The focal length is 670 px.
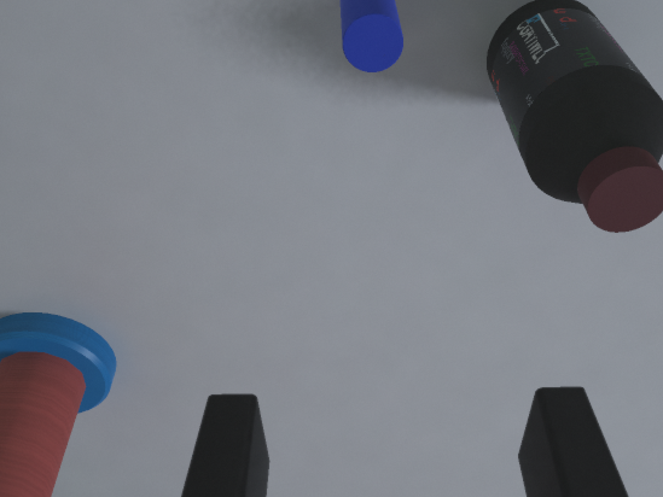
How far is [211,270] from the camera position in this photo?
1.404ft

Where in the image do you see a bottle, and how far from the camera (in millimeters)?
[581, 112], 251 millimeters

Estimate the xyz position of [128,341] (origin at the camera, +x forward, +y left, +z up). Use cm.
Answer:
(47.0, 14.0, -6.5)

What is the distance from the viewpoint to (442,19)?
1.062 ft

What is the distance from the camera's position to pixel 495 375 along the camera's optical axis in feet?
1.64

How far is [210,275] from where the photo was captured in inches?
16.95

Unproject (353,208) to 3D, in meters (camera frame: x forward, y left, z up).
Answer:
(0.397, -0.013, 0.024)

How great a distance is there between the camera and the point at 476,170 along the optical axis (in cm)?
38.0

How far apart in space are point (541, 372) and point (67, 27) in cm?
38.7

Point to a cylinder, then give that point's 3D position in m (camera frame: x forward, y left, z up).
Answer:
(368, 18), at (0.242, -0.014, 0.083)

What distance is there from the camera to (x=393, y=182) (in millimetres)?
385

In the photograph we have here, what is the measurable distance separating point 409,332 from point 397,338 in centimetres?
1.0

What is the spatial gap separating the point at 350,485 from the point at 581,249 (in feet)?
1.02

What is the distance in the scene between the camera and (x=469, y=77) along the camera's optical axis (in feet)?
1.13

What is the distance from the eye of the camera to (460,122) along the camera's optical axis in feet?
1.18
